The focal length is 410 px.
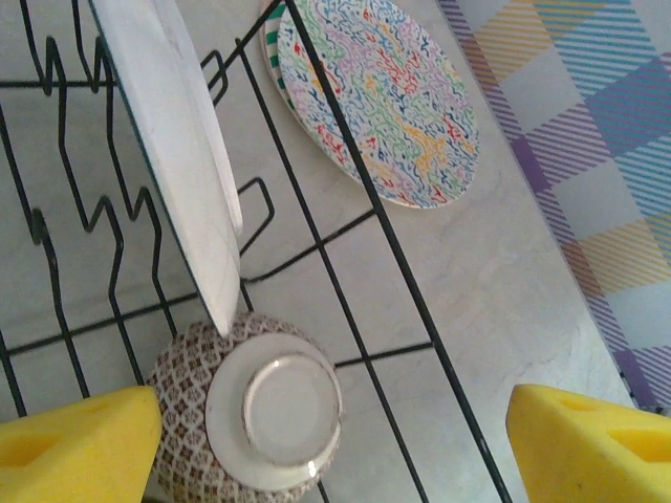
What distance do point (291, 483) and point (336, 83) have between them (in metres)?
0.334

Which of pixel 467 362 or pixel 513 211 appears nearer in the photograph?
pixel 467 362

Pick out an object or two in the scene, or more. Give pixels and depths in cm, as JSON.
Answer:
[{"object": "dish rack", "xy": [321, 244], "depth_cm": 25.8}, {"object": "colourful plate", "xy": [377, 94], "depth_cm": 41.4}, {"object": "white plate", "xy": [178, 157], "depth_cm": 11.9}, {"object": "small patterned bowl", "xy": [262, 419], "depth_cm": 18.8}, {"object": "table", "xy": [503, 293], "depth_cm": 45.0}]

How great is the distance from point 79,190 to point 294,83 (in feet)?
0.636

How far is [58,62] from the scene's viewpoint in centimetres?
25.8

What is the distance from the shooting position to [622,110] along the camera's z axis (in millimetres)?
519

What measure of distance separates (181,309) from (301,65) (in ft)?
0.800

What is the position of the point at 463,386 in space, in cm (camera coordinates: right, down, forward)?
(12.4, 12.3, 37.9)

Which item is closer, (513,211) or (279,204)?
(279,204)

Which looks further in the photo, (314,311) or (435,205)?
(435,205)

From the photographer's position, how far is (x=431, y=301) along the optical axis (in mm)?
389

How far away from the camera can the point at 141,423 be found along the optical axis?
0.085 meters

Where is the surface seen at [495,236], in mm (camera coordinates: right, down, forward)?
(191, -19, 474)

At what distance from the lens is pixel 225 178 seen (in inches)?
6.24

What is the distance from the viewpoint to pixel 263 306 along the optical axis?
0.298 metres

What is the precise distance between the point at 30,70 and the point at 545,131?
0.608m

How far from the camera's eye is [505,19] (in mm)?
588

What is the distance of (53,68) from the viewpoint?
26.4 centimetres
